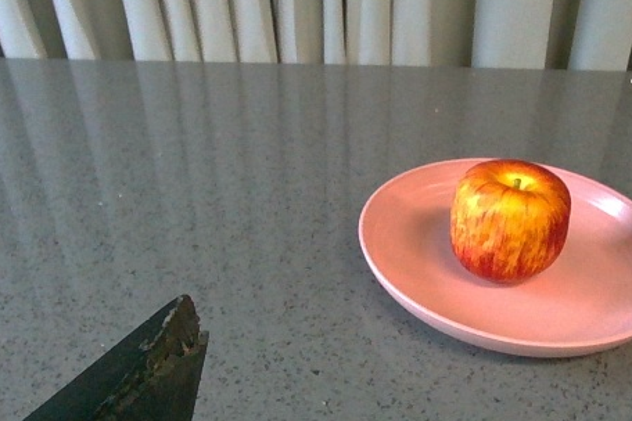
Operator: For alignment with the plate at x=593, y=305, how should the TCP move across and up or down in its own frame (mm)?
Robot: right by 121 mm, then down by 150 mm
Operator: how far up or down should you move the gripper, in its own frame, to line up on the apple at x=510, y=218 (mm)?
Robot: down by 95 mm
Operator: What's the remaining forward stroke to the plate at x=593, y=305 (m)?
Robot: roughly 0.165 m
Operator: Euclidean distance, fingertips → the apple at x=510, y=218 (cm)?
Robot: roughly 20.9 cm
